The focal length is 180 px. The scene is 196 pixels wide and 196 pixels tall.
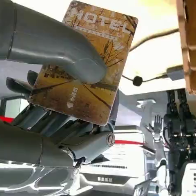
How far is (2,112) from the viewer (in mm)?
3328

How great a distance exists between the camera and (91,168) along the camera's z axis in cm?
833.7

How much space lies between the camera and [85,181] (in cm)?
820.2

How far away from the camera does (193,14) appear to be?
0.451 feet

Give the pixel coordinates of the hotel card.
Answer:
[91, 99]
